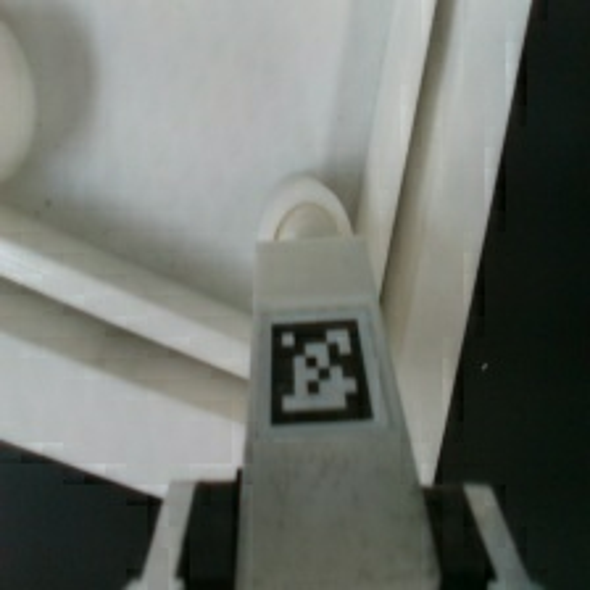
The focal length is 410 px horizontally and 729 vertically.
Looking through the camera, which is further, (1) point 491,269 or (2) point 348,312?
(1) point 491,269

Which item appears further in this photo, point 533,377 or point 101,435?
point 533,377

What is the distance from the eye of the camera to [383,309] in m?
0.140

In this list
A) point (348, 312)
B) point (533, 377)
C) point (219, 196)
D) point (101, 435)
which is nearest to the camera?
point (348, 312)

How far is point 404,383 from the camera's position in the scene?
0.141 meters

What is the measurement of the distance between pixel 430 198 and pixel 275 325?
0.071 meters

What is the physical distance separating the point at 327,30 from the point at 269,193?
0.128ft

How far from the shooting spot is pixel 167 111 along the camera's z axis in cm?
14.7

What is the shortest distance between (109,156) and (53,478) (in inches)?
2.89

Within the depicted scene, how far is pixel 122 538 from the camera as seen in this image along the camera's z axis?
16.6 centimetres

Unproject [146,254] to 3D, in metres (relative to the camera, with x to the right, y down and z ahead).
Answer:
(-0.056, -0.007, 0.152)

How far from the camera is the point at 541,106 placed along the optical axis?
0.162 metres

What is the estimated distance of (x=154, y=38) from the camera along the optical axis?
0.473ft

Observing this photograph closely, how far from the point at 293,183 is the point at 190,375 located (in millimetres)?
48

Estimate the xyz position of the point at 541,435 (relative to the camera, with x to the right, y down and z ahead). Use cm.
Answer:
(10.4, 3.5, 18.0)

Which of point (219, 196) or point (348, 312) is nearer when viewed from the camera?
point (348, 312)

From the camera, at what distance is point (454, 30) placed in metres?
0.128

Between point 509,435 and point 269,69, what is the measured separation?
132 mm

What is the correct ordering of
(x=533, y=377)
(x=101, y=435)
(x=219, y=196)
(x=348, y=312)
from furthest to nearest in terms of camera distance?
(x=533, y=377) > (x=219, y=196) > (x=101, y=435) > (x=348, y=312)

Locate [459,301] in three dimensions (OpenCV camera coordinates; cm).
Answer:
(5.3, 0.2, 13.9)

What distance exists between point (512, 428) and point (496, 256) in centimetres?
4.4

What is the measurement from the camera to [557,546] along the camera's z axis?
0.188 m

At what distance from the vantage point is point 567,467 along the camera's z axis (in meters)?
0.184
